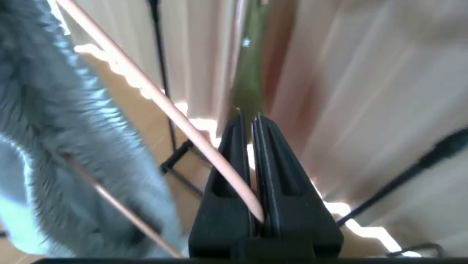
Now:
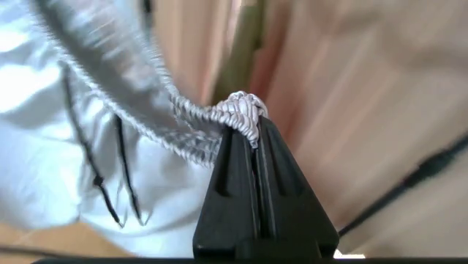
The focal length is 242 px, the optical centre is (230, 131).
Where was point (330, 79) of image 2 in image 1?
[343, 57]
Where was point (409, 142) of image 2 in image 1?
[428, 118]
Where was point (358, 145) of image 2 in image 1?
[375, 123]
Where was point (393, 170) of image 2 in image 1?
[411, 146]
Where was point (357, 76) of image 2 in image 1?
[373, 53]
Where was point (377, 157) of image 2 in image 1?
[394, 133]
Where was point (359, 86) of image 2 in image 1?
[374, 63]
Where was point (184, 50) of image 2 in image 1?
[193, 36]
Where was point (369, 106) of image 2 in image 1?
[385, 83]
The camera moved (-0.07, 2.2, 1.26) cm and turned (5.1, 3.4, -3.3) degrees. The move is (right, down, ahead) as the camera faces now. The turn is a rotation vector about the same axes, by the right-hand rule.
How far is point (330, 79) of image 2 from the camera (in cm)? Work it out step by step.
In image 1: (343, 57)
Lens distortion: small
Corrected for the turn = (343, 57) rotated by (-5.1, -3.4, 3.3) degrees = (327, 87)
Disparity in y = 87 - 79 = 8 px, too small to triangulate
Estimated depth ~ 66.0 cm
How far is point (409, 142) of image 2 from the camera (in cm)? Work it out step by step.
In image 1: (428, 118)
Lens distortion: small
Corrected for the turn = (428, 118) rotated by (-5.1, -3.4, 3.3) degrees = (405, 150)
Disparity in y = 150 - 142 = 8 px, too small to triangulate
Estimated depth ~ 65.3 cm
